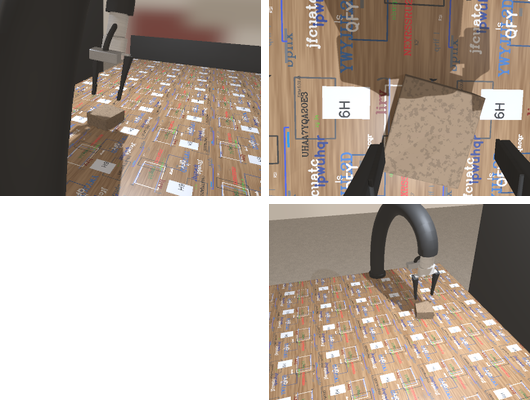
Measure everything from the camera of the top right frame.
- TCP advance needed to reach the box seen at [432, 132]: 4.4 cm.
